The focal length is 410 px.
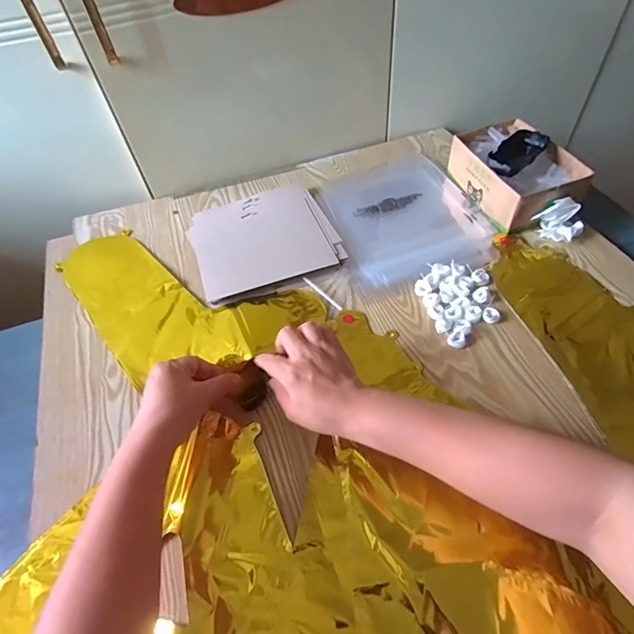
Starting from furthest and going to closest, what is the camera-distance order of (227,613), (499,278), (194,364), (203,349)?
(499,278), (203,349), (194,364), (227,613)

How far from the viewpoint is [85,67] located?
58.4 cm

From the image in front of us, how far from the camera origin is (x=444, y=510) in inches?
16.01

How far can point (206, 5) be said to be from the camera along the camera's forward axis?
56.4cm

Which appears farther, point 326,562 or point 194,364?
point 194,364

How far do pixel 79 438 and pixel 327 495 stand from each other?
29.1cm

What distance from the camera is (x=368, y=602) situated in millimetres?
363

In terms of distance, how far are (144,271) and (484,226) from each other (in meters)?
0.529

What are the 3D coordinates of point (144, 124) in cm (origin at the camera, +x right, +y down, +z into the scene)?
(-26.8, -30.1, 64.5)

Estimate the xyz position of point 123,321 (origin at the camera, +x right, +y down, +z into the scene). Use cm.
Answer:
(-26.9, 0.7, 57.5)

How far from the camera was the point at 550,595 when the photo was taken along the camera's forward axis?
0.358m

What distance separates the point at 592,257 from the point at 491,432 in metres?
0.416

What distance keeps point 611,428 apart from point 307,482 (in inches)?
13.07

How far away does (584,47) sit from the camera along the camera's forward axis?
0.874 meters

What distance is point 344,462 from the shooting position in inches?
17.22

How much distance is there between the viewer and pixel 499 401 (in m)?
0.469

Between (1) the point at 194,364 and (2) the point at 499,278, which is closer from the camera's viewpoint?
(1) the point at 194,364

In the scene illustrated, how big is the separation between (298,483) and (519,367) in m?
0.295

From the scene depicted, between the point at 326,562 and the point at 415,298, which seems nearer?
the point at 326,562

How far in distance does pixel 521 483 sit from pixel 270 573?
23.7 centimetres

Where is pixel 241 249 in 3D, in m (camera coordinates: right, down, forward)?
(-0.115, -0.104, 0.633)

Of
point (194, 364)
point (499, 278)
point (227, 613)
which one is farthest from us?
point (499, 278)

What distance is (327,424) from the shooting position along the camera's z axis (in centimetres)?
39.1
